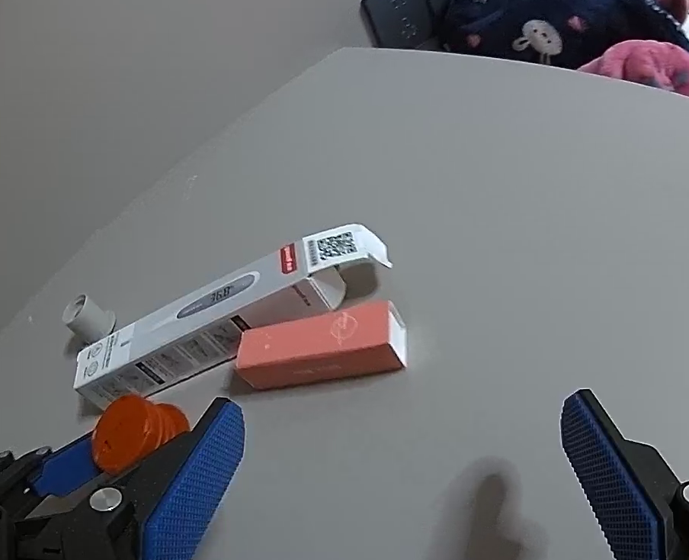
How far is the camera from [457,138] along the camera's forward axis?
258 mm

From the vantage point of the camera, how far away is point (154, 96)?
1.239 ft

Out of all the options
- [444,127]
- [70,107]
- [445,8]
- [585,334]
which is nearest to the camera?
[585,334]

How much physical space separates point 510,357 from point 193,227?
0.774 ft

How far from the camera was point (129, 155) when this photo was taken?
1.272ft

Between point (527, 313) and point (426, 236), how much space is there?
0.067 meters

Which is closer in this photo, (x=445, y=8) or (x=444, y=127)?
(x=444, y=127)

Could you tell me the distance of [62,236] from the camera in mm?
378

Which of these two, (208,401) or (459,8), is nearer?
(208,401)

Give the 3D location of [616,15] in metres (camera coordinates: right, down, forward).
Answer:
(0.247, -0.250, 0.331)

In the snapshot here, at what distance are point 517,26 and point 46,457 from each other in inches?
19.86

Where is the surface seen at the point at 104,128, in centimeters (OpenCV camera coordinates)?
(-21.8, -13.2, 36.4)

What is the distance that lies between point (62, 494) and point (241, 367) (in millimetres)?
101

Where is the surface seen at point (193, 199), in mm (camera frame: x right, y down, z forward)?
(-117, -61, 344)

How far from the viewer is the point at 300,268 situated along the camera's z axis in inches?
7.56

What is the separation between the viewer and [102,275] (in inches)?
13.05

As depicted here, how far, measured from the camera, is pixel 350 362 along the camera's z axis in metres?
0.170

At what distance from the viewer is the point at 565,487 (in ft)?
0.389

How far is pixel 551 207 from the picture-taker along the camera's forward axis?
0.193 meters

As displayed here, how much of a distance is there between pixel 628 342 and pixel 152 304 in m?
0.255

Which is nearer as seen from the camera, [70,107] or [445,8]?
[70,107]

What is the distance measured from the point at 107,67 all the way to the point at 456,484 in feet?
1.324

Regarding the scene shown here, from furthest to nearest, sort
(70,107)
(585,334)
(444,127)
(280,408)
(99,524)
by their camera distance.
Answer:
(70,107) → (444,127) → (280,408) → (585,334) → (99,524)
